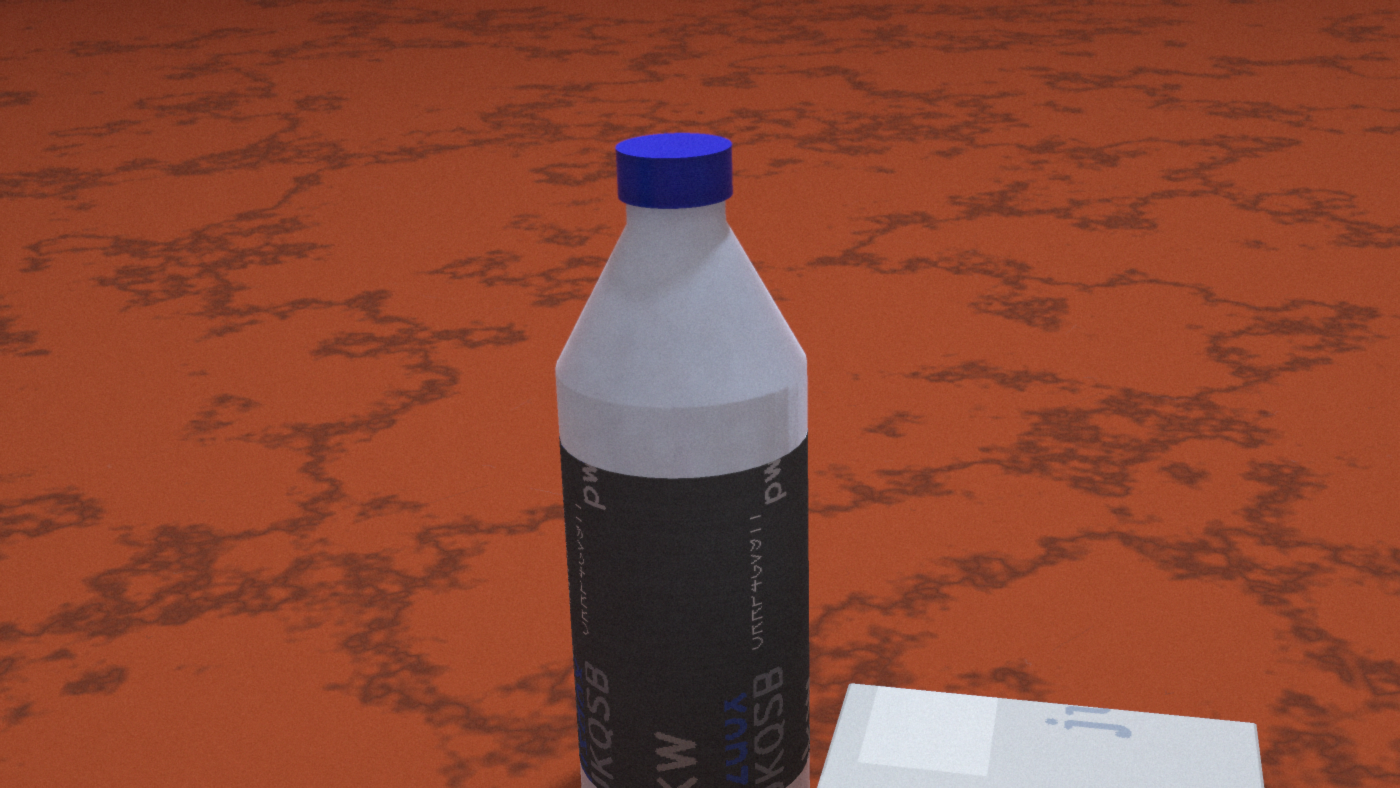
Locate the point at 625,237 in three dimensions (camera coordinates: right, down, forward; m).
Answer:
(-0.019, -0.041, 0.432)

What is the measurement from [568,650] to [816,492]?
0.160 metres

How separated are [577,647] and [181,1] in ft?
6.784

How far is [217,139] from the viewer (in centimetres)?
142.0

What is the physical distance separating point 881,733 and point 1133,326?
20.93 inches

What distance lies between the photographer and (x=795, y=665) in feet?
1.520

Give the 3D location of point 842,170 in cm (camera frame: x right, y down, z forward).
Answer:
(10.7, -16.7, 124.6)

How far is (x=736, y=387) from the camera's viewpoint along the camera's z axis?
16.60 inches

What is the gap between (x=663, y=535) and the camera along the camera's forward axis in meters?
0.431

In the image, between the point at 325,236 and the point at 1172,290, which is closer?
the point at 1172,290

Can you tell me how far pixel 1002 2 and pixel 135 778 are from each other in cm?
176.1

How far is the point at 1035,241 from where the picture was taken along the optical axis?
3.442ft

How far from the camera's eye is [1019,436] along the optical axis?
0.750 m

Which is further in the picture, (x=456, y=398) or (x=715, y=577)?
(x=456, y=398)

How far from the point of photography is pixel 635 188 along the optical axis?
0.421 m

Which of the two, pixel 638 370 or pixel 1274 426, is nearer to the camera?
pixel 638 370

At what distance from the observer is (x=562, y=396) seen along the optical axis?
0.440 meters

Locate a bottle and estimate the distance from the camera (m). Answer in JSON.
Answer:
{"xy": [685, 495], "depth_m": 0.427}
